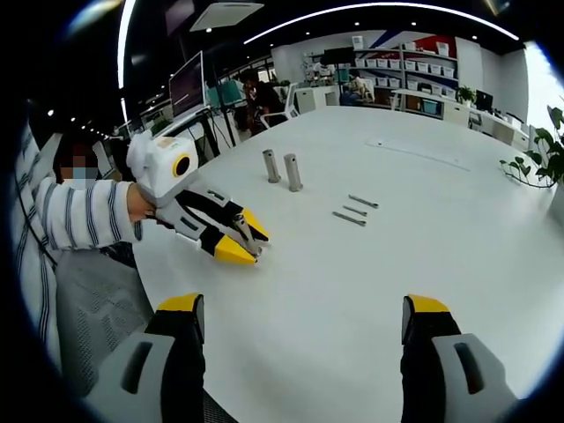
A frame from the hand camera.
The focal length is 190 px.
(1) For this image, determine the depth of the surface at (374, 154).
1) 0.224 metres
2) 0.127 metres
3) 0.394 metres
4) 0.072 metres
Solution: 3
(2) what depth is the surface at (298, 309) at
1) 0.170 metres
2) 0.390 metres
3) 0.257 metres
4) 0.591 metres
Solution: 1
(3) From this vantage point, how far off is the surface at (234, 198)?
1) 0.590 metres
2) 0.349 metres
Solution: 2
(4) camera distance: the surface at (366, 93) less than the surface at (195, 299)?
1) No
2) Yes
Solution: 1
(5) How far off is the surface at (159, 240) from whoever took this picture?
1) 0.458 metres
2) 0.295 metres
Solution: 2
